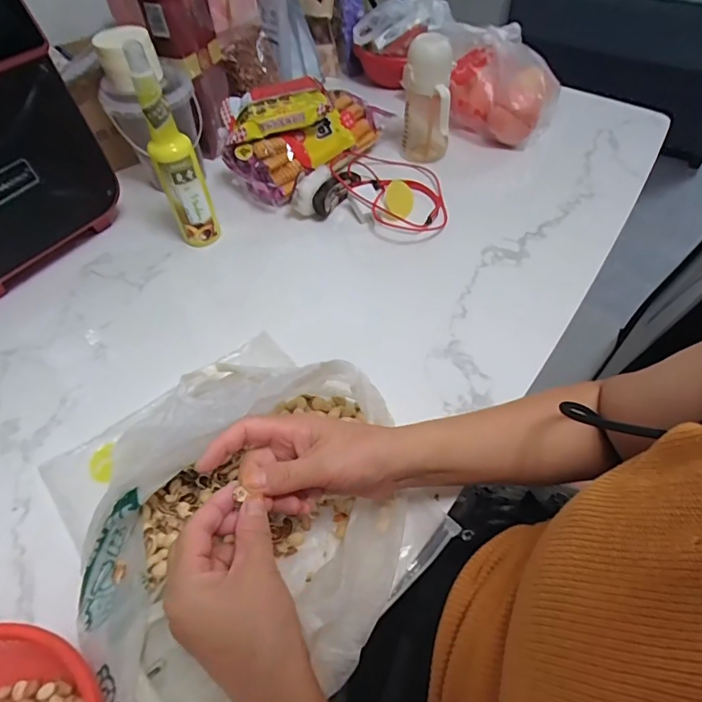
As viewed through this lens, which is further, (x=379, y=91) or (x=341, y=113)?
(x=379, y=91)

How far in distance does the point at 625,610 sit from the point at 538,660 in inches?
2.14

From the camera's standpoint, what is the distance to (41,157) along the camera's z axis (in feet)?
1.84

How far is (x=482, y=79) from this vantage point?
2.292 feet

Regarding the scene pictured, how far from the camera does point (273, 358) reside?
518 mm

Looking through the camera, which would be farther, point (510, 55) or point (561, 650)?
point (510, 55)

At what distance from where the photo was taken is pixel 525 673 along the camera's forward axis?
0.24 metres

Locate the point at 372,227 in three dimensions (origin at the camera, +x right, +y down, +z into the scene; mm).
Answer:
(31, -175, 651)

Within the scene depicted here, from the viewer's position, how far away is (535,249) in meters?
0.60

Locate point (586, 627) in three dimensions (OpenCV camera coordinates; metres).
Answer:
(0.115, 0.134, 0.227)

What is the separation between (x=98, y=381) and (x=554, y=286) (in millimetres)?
543

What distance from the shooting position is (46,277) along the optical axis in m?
0.63

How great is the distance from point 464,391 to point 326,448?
0.20m

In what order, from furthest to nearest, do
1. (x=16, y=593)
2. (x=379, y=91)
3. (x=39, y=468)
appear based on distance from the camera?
(x=379, y=91) → (x=39, y=468) → (x=16, y=593)

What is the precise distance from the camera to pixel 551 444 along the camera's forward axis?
365 mm

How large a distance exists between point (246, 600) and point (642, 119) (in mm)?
922

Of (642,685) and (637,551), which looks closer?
(642,685)

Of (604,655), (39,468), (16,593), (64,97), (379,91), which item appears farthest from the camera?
(379,91)

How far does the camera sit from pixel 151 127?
0.53 meters

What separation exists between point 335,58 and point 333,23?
68 millimetres

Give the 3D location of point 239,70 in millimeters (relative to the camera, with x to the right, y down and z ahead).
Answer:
(-189, -479, 786)

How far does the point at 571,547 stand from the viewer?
25.7 centimetres

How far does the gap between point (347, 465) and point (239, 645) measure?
0.12 metres
